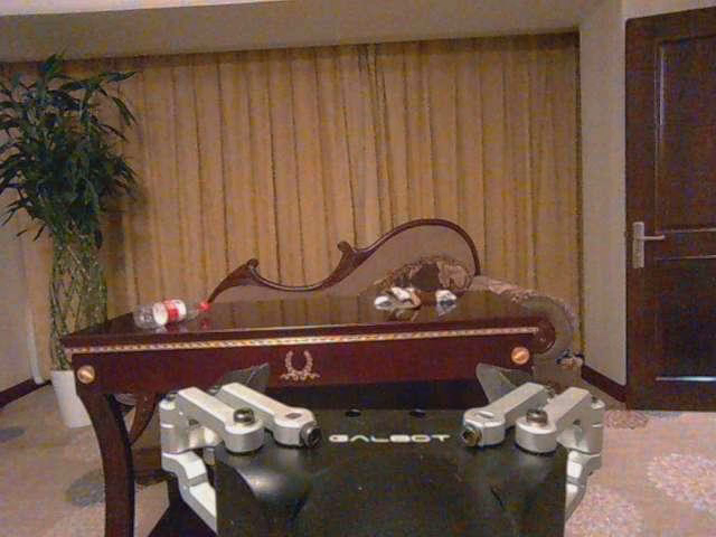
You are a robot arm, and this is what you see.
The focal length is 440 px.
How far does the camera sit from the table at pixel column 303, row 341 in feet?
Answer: 3.5 feet.
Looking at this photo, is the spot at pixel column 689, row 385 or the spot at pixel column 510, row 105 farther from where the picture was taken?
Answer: The spot at pixel column 510, row 105.
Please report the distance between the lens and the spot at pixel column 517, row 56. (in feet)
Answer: 10.2 feet.
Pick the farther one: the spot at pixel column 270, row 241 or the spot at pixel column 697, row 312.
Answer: The spot at pixel column 270, row 241.
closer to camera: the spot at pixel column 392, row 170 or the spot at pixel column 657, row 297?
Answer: The spot at pixel column 657, row 297.
